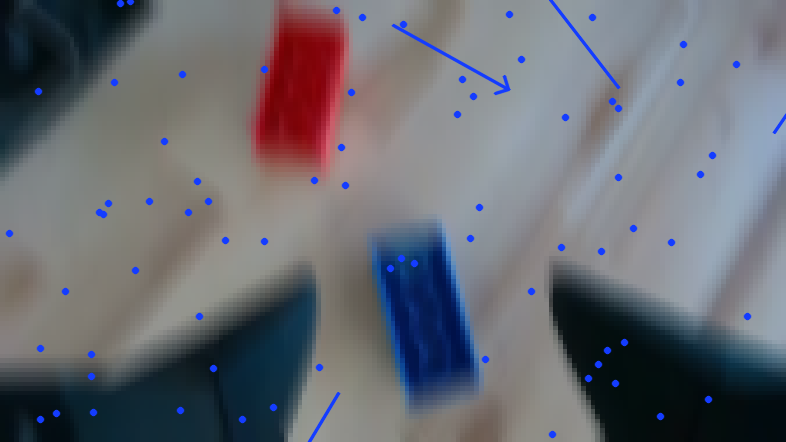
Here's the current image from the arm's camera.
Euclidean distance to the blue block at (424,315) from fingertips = 6.1 cm.
